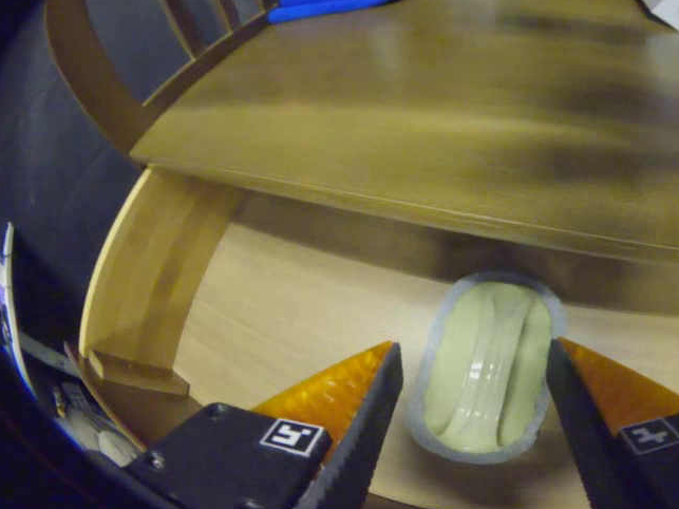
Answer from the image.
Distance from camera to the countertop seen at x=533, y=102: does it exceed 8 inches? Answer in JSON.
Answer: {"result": false}
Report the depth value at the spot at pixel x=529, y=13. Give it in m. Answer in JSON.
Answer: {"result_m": 0.138}
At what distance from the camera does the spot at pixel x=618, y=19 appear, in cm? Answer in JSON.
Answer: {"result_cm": 10.9}
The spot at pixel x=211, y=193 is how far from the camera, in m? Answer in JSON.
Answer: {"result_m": 0.271}
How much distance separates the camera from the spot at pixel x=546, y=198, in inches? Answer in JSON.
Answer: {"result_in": 3.3}
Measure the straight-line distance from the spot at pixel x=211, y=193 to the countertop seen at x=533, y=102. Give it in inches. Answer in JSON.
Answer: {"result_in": 9.8}
